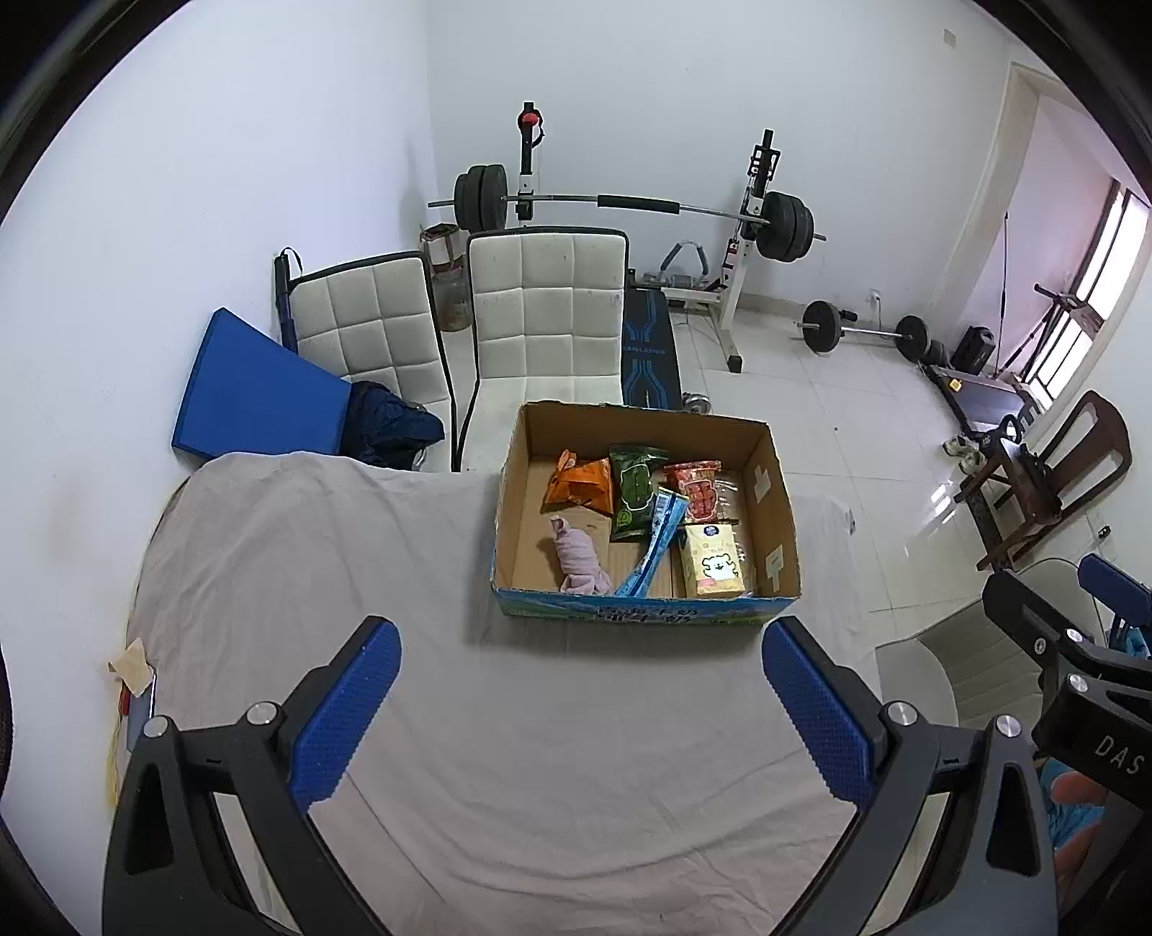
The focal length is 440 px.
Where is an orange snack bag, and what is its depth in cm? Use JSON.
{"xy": [580, 484], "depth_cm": 57.9}
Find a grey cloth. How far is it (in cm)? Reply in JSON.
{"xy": [503, 757], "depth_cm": 41.1}
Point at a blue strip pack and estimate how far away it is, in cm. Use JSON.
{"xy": [652, 551], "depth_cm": 53.0}
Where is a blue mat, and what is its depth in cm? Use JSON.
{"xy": [251, 389], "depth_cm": 70.8}
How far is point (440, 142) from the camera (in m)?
1.506
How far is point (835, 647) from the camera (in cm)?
49.5
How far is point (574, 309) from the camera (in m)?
1.078
